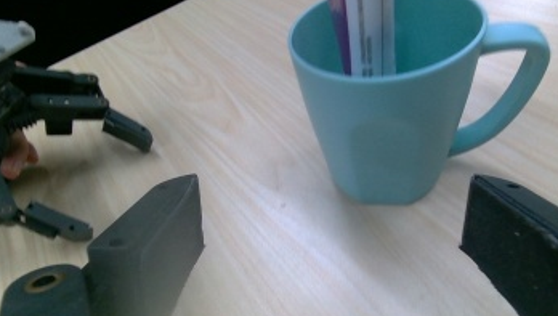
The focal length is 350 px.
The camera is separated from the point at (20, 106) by 25 cm.
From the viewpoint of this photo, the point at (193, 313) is 19 cm away.
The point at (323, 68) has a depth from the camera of 20 cm.
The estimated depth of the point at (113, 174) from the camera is 29 cm.
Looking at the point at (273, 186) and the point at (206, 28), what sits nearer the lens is the point at (273, 186).
